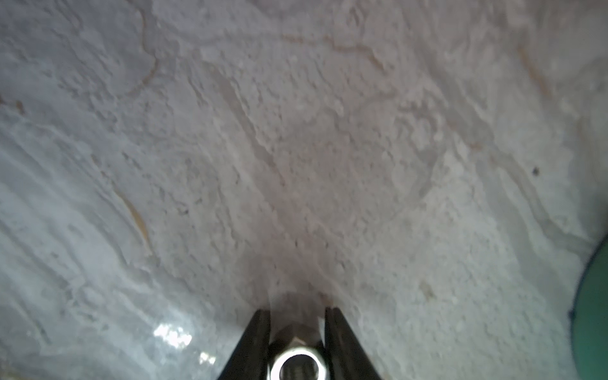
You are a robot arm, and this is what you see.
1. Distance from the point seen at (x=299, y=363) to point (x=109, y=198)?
~3.9 inches
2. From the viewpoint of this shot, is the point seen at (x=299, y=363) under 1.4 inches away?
No
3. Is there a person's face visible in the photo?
No, there isn't.
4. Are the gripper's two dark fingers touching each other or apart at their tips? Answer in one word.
Apart
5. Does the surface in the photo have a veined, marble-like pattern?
Yes, it does.
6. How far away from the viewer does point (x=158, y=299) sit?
~3.5 inches
